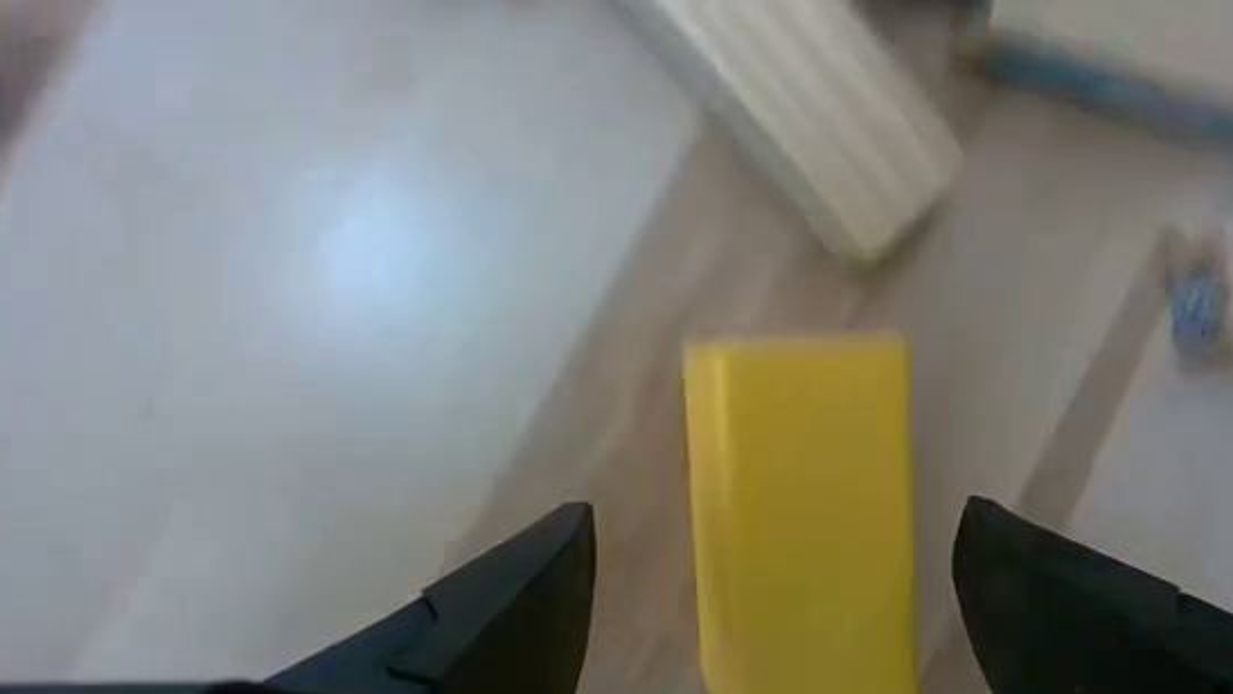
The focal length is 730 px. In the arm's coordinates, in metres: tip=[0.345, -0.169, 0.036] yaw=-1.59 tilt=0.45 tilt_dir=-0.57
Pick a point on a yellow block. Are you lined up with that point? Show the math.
Yellow block: pixel (799, 451)
Going straight down, the gripper lands at: (770, 539)
Gap right in the image ≈ 0.001 m
Gap up in the image ≈ 0.013 m
Image right, in the arm's axes = (cos(yaw), sin(yaw)) = (cos(-1.59), sin(-1.59)) = (-0.019, -1.000)
Image up, in the arm's axes = (-sin(yaw), cos(yaw)) = (1.000, -0.019)
Move = gap right × image right + gap up × image up = 0.001 × (-0.019, -1.000) + 0.013 × (1.000, -0.019) = (0.013, -0.001) m
Goal = tip + move = (0.345, -0.169) + (0.013, -0.001) = (0.358, -0.170) m
Length of the move = √(0.013² + (-0.001)²) = 0.013 m
Lined up (within 0.02 m)? 0.013 < 0.02, so yes
